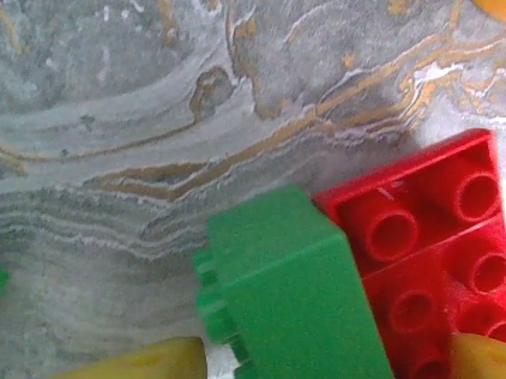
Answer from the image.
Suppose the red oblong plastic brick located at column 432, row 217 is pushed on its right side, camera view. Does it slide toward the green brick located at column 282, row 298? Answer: yes
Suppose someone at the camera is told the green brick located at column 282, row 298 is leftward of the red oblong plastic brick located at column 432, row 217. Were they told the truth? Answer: yes
